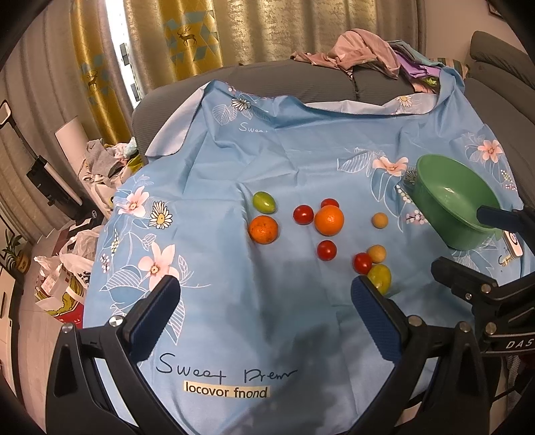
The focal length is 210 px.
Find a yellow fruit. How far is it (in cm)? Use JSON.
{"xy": [378, 253], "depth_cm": 25.0}
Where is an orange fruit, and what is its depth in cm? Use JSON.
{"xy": [329, 218], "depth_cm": 28.3}
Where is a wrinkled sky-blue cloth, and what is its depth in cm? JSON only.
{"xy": [264, 318], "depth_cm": 20.6}
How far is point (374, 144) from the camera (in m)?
0.46
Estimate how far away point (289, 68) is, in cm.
53.5
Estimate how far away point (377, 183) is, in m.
0.35
